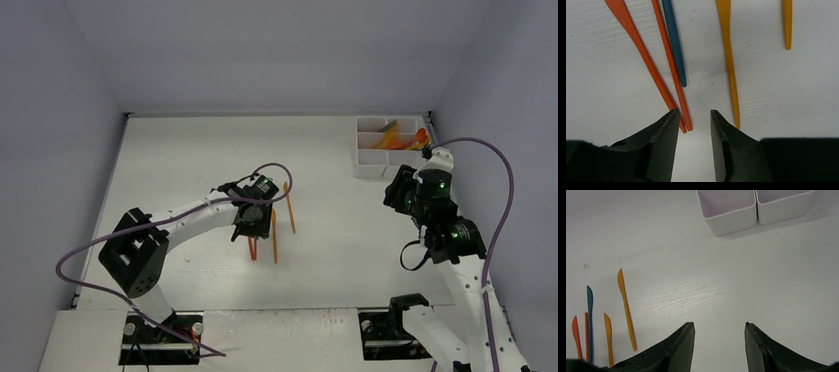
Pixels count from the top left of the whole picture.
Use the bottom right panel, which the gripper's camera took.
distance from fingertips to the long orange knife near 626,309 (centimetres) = 34
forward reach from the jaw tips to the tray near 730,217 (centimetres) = 26
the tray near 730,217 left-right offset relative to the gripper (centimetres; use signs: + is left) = -2
